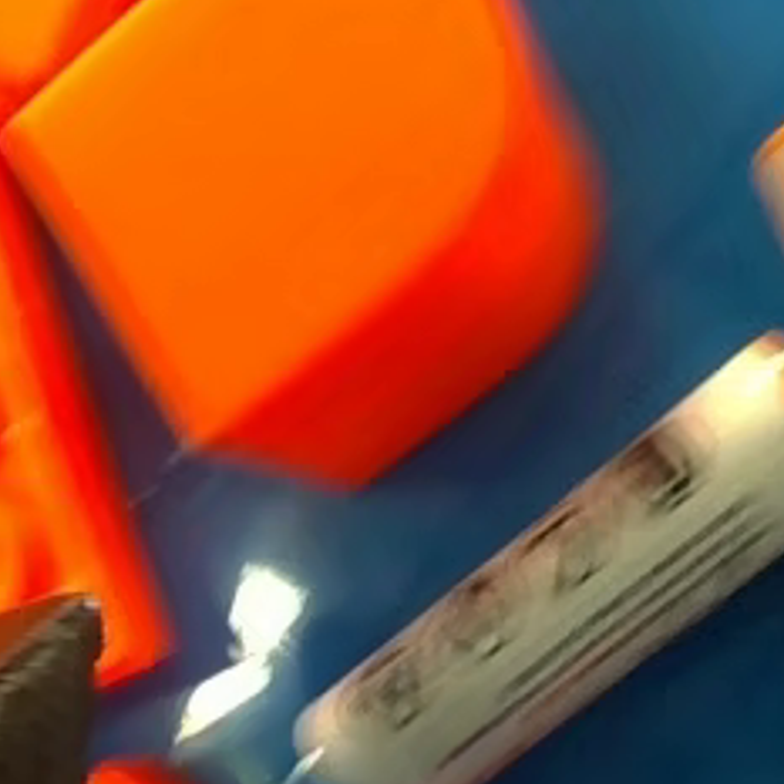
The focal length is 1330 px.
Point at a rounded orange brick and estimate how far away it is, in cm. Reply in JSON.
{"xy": [311, 183], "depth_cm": 9.3}
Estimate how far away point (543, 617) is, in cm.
10.3
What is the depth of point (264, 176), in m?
0.10
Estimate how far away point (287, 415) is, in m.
0.10
